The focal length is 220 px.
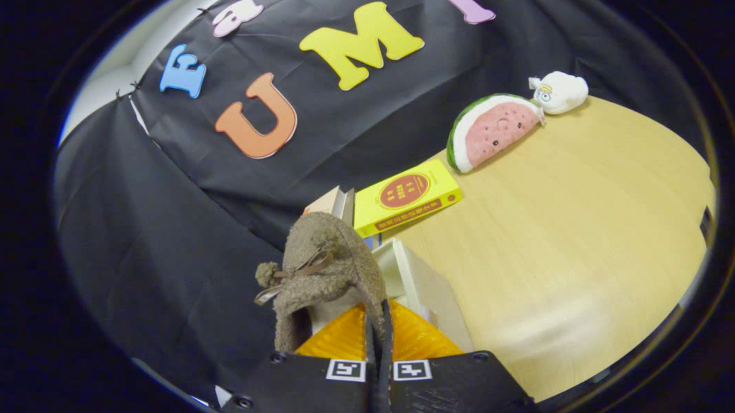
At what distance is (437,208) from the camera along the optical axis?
0.512 m

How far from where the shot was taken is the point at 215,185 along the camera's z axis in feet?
2.770

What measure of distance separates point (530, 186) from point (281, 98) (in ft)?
2.737

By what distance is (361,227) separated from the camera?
0.538 m

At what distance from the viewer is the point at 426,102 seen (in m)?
0.697

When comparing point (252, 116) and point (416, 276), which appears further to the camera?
point (252, 116)

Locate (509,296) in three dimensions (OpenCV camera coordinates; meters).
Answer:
(0.217, 0.164, 0.267)

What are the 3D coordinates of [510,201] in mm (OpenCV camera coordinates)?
(301, -11, 402)

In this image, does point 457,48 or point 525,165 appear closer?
point 525,165

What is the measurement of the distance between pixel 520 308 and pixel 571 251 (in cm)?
13.6

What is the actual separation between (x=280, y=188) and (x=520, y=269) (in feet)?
2.891

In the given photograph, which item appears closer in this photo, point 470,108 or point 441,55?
point 470,108

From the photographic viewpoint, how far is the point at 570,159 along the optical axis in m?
0.338

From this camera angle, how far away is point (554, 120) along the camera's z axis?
1.436 feet

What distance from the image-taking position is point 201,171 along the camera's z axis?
82.1 centimetres

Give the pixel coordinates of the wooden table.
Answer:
(582, 240)

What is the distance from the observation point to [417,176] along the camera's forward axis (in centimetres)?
59.3

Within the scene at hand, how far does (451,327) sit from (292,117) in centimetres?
83.1
